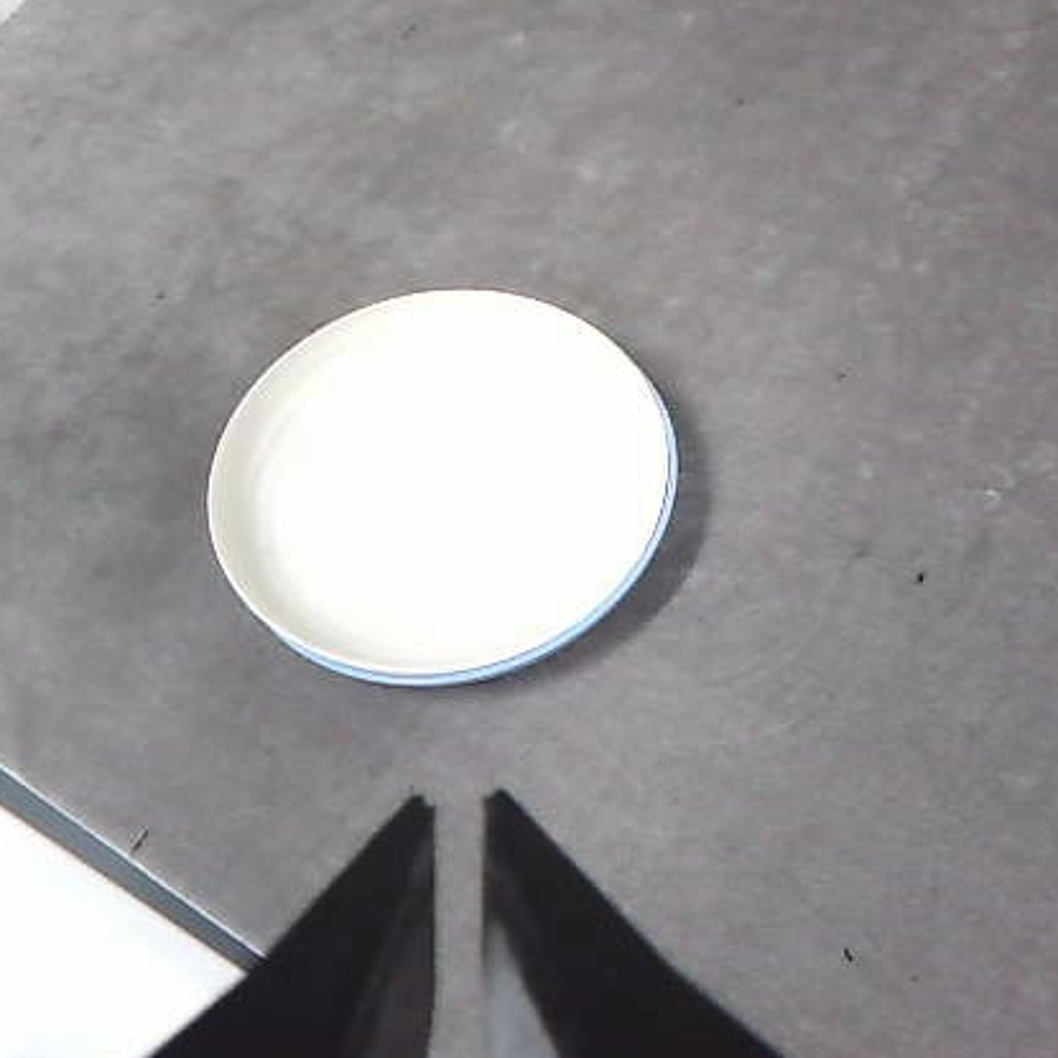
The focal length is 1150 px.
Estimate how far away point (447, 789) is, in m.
0.450
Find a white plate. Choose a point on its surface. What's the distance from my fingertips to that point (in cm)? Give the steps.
Where the fingertips would meet: pixel (462, 833), depth: about 12.3 cm
White plate: pixel (442, 485), depth: about 51.8 cm
Ahead = object depth - fingertip depth = 51.8 - 12.3 = 39.5 cm
Right of the fingertips: about -0.6 cm
Down from the fingertips: about -6.2 cm
Distance = sqrt(ahead^2 + right^2 + down^2) = sqrt(39.5^2 + (-0.6)^2 + (-6.2)^2) = 40.0 cm
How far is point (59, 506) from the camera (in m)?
0.580
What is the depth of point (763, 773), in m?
0.423
